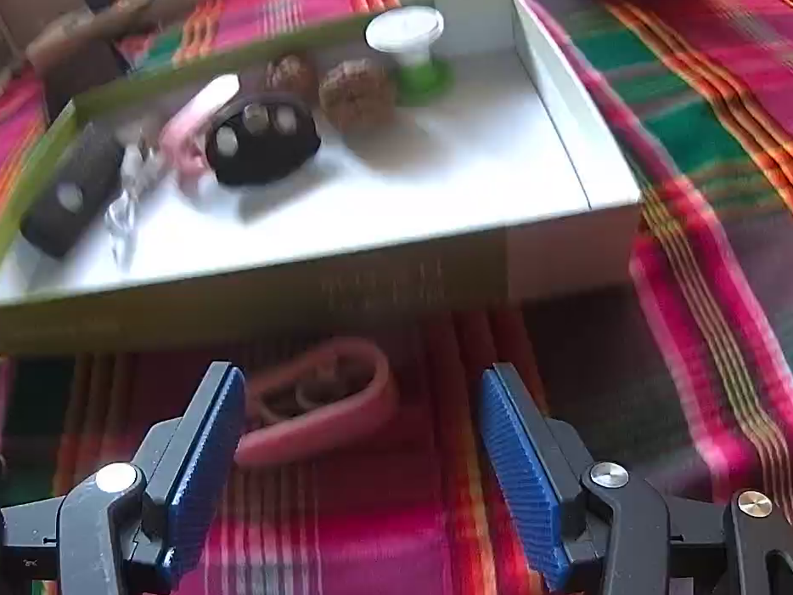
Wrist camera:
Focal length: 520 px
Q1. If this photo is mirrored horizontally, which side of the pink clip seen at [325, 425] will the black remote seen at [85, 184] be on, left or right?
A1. Right

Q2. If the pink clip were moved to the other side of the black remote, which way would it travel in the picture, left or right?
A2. Left

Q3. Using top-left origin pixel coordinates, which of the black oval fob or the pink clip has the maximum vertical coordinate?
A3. The pink clip

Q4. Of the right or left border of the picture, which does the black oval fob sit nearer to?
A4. Left

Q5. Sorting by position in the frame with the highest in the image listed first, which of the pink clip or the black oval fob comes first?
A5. The black oval fob

